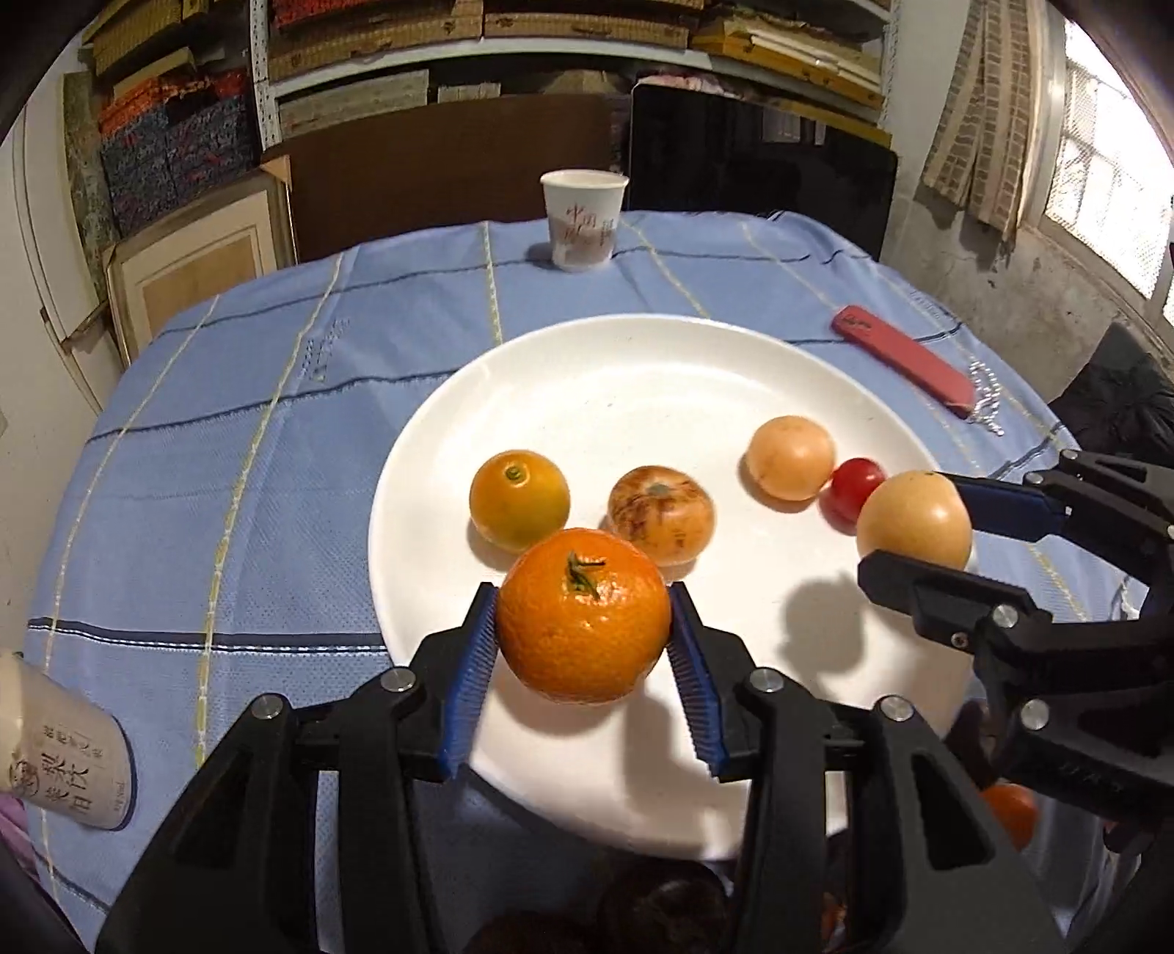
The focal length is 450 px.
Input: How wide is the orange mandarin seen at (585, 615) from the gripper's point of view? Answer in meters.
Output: roughly 0.045 meters
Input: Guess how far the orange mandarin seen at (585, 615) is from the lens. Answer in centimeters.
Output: Its depth is about 10.3 centimeters.
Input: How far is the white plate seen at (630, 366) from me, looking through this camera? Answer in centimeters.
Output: Looks like 24.3 centimeters.
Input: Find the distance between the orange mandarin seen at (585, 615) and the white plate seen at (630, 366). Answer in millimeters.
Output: Just about 172 millimeters.
